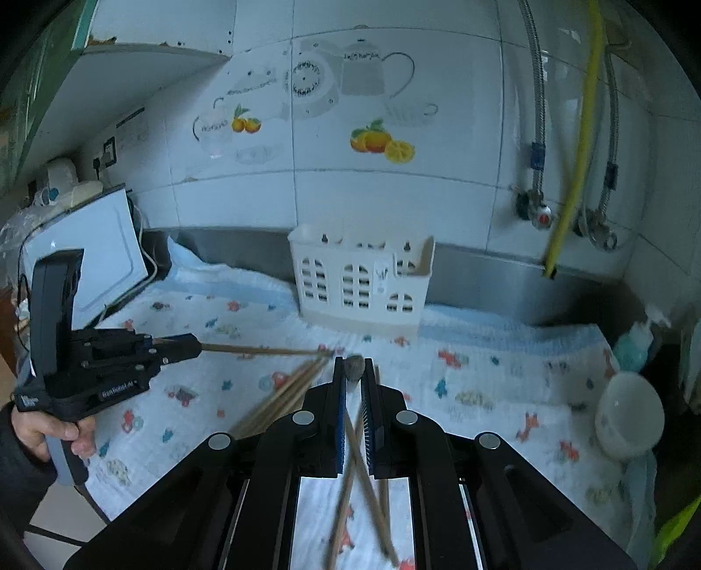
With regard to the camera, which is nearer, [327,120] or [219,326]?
[327,120]

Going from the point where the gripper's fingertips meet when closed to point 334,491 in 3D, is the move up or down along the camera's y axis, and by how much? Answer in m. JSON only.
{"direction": "down", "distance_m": 0.148}

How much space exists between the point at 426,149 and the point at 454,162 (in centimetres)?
4.5

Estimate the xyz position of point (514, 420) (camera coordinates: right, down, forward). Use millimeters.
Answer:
(202, 149, 260)

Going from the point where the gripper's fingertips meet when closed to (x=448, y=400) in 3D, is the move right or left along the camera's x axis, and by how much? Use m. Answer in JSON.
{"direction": "right", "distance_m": 0.121}

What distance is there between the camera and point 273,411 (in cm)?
28.7

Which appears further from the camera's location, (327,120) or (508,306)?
(508,306)

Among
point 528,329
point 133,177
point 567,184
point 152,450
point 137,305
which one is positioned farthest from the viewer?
point 133,177

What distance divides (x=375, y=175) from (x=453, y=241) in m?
0.16

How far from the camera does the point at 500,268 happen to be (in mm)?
386

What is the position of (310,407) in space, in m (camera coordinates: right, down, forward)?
(-0.014, 0.040, 0.092)

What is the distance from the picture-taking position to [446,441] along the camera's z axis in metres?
0.07

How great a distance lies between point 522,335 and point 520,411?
0.17 m

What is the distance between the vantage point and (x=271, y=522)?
0.04m

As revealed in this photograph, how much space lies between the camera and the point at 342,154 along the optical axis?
0.38 m

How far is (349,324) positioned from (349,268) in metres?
0.10

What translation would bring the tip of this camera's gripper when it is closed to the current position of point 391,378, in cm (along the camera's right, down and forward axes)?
(5.3, 6.6, 20.4)

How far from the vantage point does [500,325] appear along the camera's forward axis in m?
0.41

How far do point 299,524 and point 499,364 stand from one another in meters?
0.33

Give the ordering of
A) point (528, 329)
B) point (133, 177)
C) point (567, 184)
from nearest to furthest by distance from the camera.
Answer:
point (567, 184) → point (528, 329) → point (133, 177)

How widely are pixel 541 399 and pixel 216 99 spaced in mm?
727

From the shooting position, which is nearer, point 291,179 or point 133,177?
point 291,179

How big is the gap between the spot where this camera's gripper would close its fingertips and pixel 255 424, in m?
0.21

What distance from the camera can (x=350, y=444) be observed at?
25.1cm

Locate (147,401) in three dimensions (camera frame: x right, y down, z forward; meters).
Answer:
(-0.278, 0.142, 0.276)

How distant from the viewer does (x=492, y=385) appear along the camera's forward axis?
309 mm

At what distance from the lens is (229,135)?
15.76 inches
